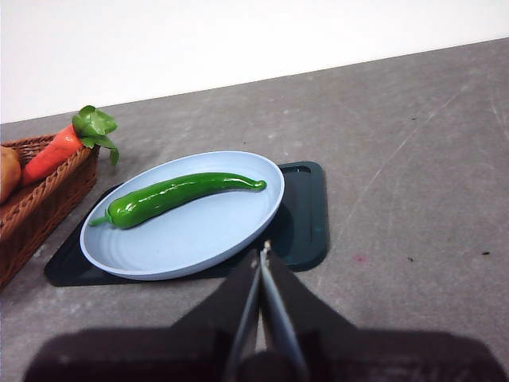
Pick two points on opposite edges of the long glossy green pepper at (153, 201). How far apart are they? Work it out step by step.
Physical size ≈ 15.7 cm
Endpoints: (90, 220), (244, 176)
Size in pixels = √((244 - 90)² + (220 - 176)²) = 160 px
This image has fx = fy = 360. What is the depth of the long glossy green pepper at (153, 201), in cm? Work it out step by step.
Depth = focal length × physical size / size in pixels = 360 × 15.7 / 160 = 35.3 cm
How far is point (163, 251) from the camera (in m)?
0.328
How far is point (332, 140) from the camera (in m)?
0.453
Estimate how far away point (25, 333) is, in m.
0.287
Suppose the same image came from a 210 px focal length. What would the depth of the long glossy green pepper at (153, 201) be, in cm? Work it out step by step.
Depth = focal length × physical size / size in pixels = 210 × 15.7 / 160 = 20.6 cm
